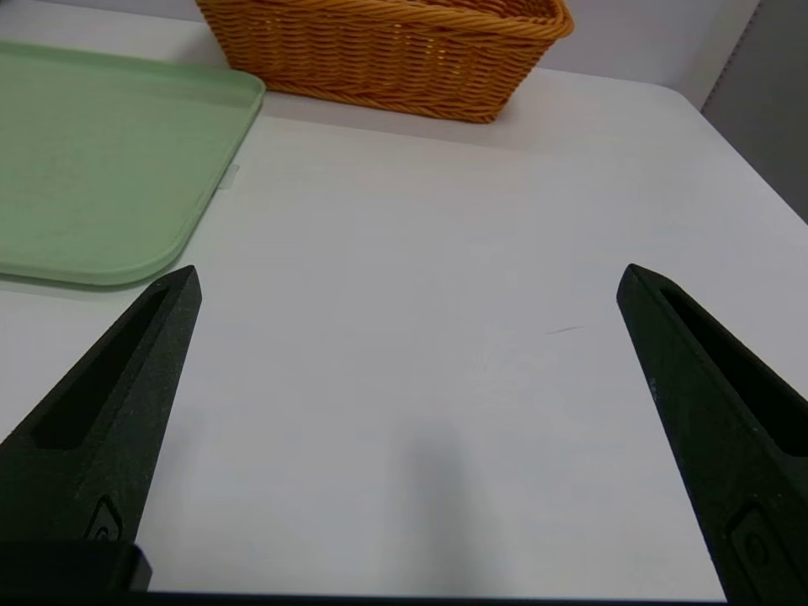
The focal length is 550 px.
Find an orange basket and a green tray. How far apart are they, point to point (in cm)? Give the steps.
Orange basket: pixel (433, 57), depth ≈ 40.0 cm
Green tray: pixel (24, 161), depth ≈ 33.5 cm
Offset across the image ≈ 27.7 cm
Depth offset = 40.0 - 33.5 = 6.5 cm
Straight-line distance = sqrt(offset across the image^2 + depth offset^2) = sqrt(27.7^2 + 6.5^2) = 28.5 cm
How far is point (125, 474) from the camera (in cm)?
8.0
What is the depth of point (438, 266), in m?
0.303
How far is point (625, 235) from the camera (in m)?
0.347
